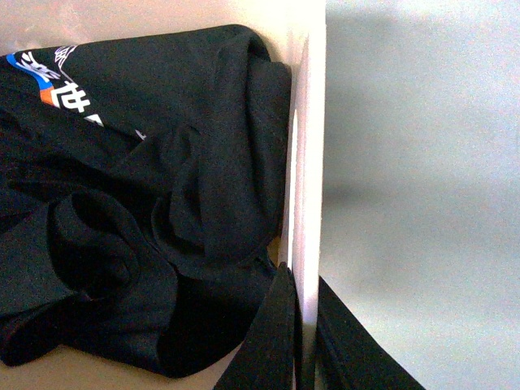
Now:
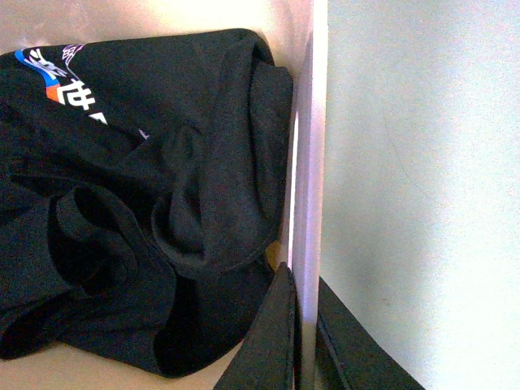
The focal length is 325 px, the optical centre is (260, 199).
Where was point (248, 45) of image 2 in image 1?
moved
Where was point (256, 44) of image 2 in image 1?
moved
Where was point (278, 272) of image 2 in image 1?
on the gripper
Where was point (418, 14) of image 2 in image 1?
out of view
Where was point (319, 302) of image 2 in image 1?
on the gripper
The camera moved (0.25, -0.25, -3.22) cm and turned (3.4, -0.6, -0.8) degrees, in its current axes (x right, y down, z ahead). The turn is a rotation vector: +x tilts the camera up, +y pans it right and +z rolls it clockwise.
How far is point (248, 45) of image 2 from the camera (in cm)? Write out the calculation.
Match in image 1: it moved, so can't triangulate
Depth by eye ~ 16.7 cm
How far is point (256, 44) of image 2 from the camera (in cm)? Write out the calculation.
Match in image 1: it moved, so can't triangulate
Depth by eye ~ 17.0 cm
